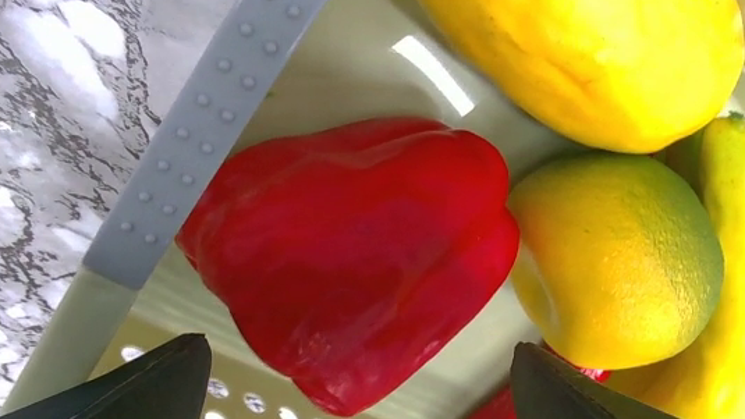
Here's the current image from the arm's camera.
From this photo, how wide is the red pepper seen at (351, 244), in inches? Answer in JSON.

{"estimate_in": 3.3}

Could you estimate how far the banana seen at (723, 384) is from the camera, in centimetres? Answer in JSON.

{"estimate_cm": 19.2}

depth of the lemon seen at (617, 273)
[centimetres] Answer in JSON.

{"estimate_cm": 15.4}

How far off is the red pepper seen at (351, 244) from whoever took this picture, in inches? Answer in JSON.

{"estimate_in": 5.3}

